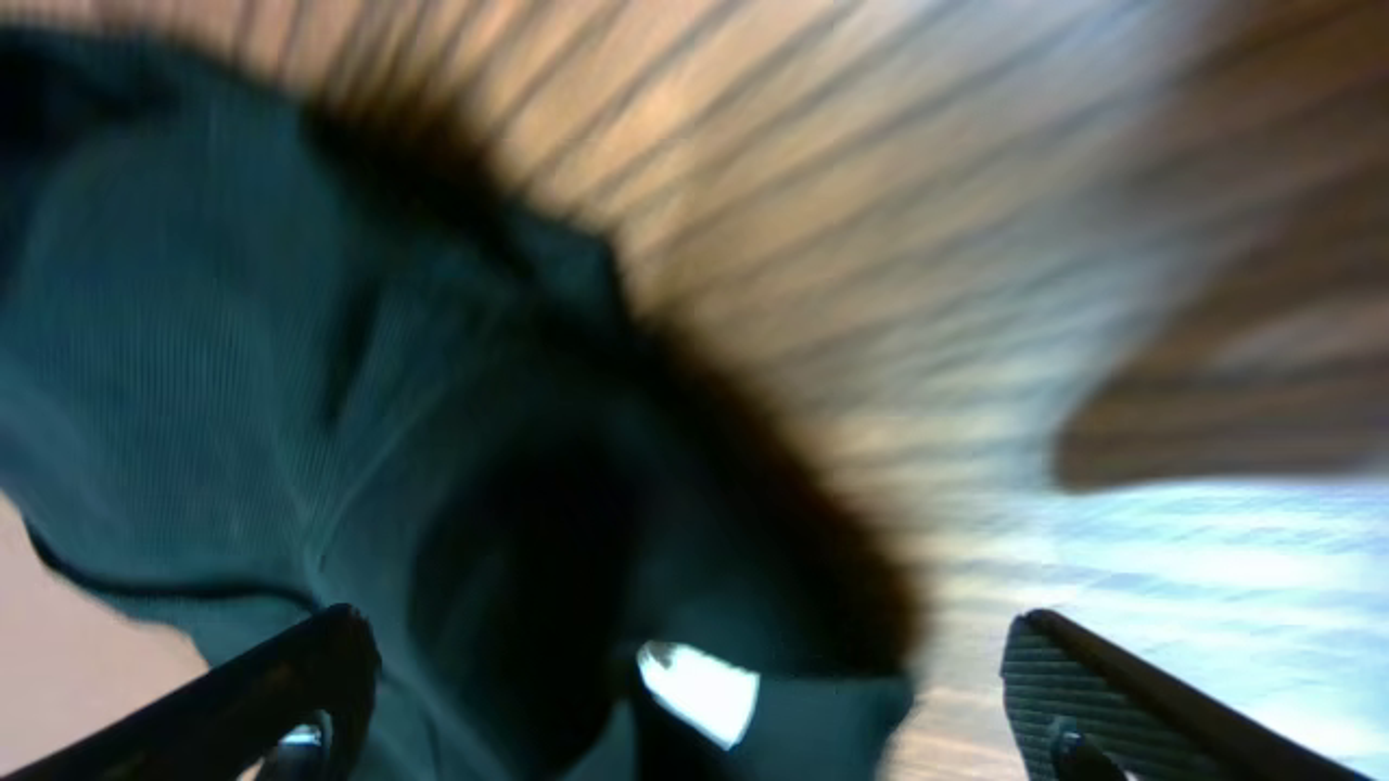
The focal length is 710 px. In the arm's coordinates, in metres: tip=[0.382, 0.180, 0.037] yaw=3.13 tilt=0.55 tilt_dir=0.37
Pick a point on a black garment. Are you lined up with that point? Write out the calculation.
Black garment: at (350, 408)
Going straight down, the gripper lands at: (812, 454)
Gap right in the image ~ -0.081 m
Gap up in the image ~ 0.002 m
Image right, in the arm's axes = (cos(yaw), sin(yaw)) = (cos(3.13), sin(3.13)) = (-1.000, 0.012)
Image up, in the arm's axes = (-sin(yaw), cos(yaw)) = (-0.012, -1.000)
Move = gap right * image right + gap up * image up = -0.081 * (-1.000, 0.012) + 0.002 * (-0.012, -1.000) = (0.081, -0.003) m
Target = tip + move = (0.382, 0.180) + (0.081, -0.003) = (0.463, 0.177) m
Distance to move = sqrt(0.081**2 + (-0.003)**2) = 0.081 m
Lined up (within 0.02 m)? 0.081 >= 0.02, so no
